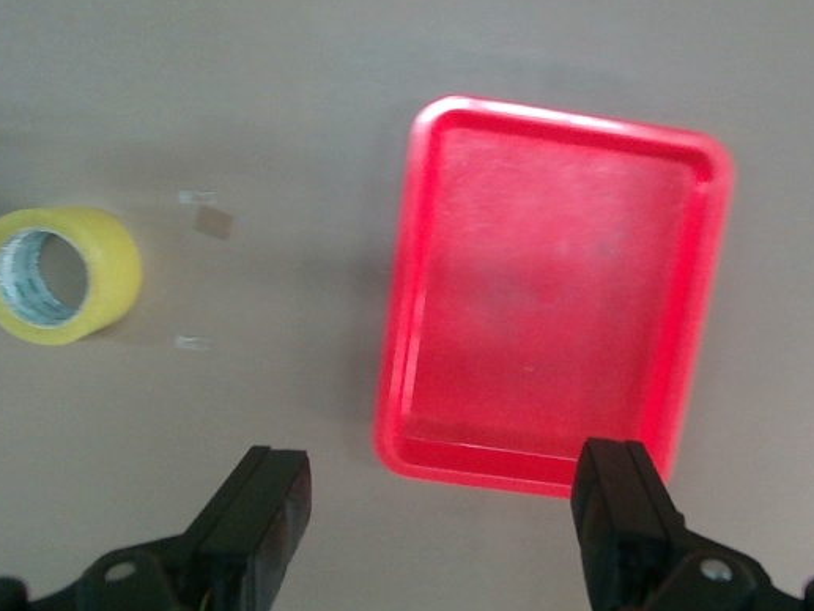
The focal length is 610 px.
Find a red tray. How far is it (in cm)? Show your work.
Location: (561, 232)
Endpoints: (523, 489), (578, 115)
Size in pixels = √((578 - 523)² + (489 - 115)²) = 378 px
True size ≈ 32.6 cm
Distance = focal length · true size / size in pixels = 610 · 32.6 / 378 = 52.6 cm
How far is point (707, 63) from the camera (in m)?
0.51
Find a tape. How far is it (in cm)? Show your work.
Location: (18, 298)
Endpoints: (59, 208), (59, 344)
Size in pixels = 344 - 208 = 136 px
True size ≈ 11.1 cm
Distance = focal length · true size / size in pixels = 610 · 11.1 / 136 = 49.8 cm
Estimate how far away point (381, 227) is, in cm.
52.9
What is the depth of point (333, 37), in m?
0.50
